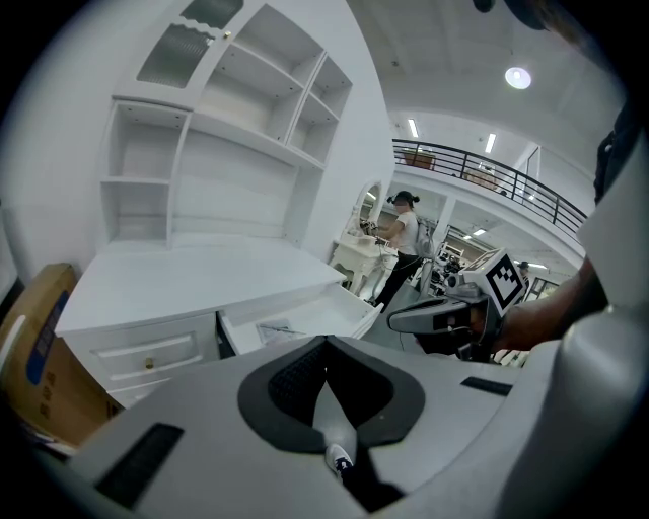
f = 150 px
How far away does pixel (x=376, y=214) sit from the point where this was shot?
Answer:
Roughly 222.3 cm.
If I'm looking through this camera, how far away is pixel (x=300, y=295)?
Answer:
The camera is 66.7 cm from pixel (x=300, y=295).
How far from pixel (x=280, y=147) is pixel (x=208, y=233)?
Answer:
57.6 cm
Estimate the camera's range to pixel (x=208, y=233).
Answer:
I'd estimate 71.0 cm.
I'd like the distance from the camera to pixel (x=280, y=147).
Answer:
I'd estimate 60.8 cm.
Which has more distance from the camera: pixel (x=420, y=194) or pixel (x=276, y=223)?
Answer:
Pixel (x=420, y=194) is deeper.
